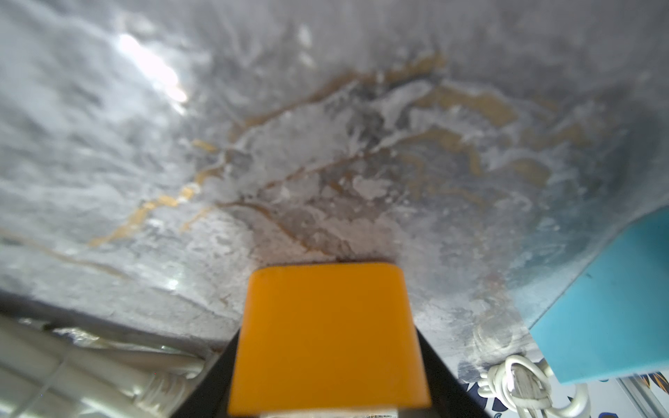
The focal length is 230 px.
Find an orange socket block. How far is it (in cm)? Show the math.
Location: (328, 350)
Endpoints: (238, 342), (416, 334)
Apparent size = √((416 − 238)² + (342 − 334)²) = 178 px
Real size ≈ 4.7 cm
Distance from the camera = focal length × real size ÷ apparent size = 230 × 4.7 ÷ 178 = 6.1 cm
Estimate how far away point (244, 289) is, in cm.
7.9
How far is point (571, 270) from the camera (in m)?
0.095
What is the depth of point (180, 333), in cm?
10.7
